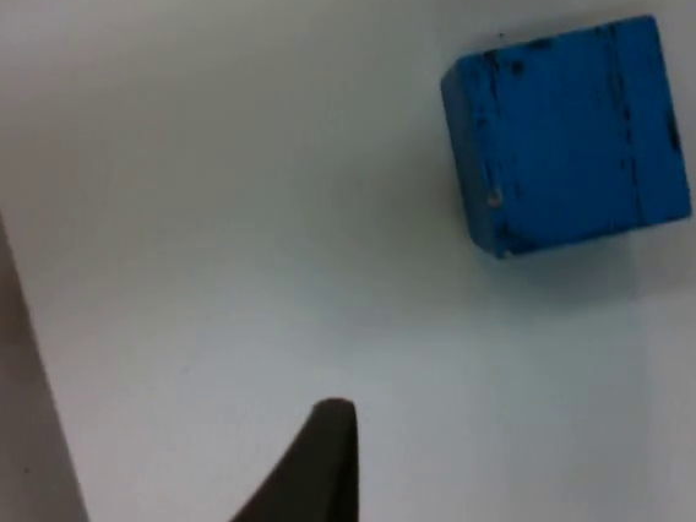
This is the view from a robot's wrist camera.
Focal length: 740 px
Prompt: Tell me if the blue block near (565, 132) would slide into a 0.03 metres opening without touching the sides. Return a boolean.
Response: False

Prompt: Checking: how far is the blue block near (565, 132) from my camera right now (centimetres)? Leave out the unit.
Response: 18.7

